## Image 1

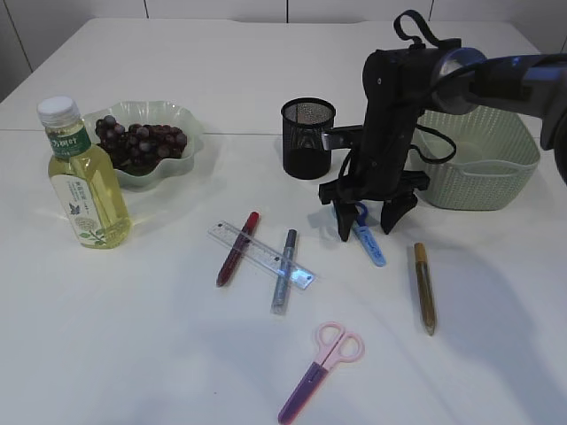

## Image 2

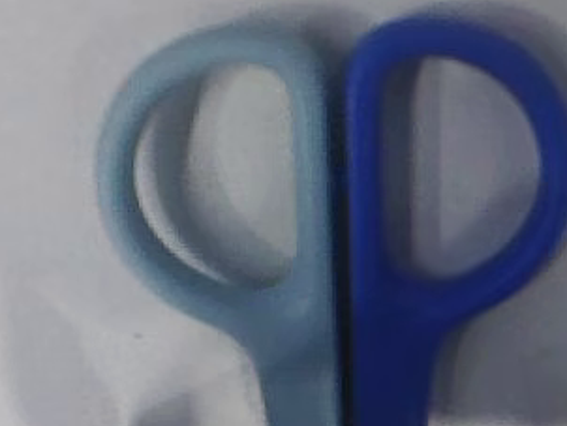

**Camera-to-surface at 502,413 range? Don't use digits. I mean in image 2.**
Eleven centimetres.

